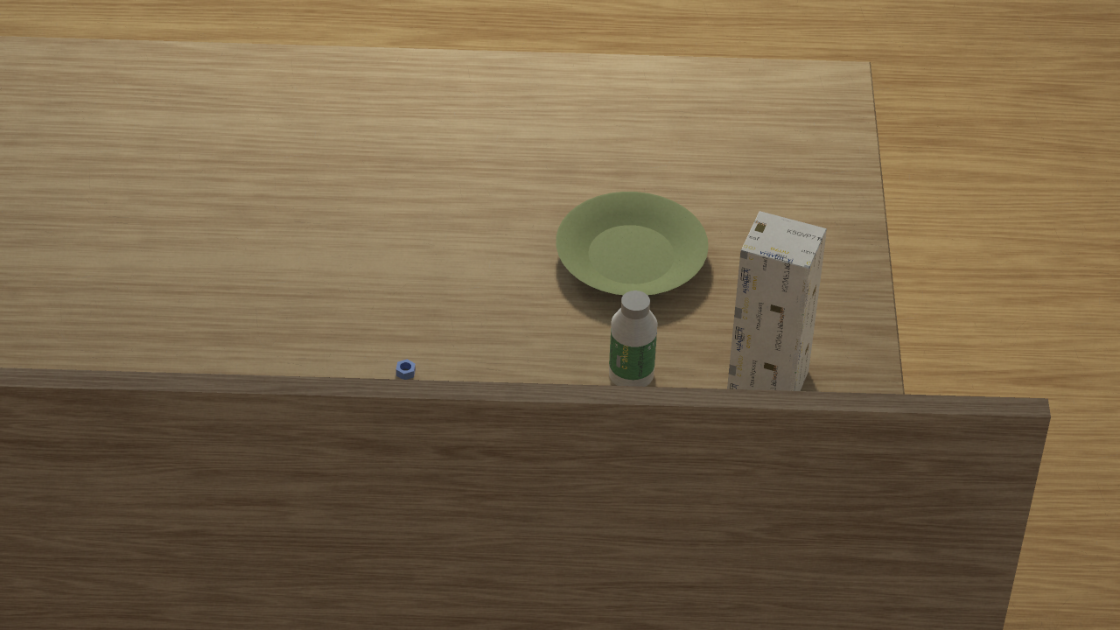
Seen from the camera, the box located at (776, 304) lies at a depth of 2.69 m.
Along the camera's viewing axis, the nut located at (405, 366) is 2.82 m out.
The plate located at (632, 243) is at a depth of 2.96 m.
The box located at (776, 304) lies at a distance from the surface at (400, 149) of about 0.59 m.
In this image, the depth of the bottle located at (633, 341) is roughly 2.75 m.
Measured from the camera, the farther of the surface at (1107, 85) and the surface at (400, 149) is the surface at (1107, 85).
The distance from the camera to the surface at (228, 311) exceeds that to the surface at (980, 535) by 0.73 m.
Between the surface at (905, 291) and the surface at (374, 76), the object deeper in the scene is the surface at (905, 291).
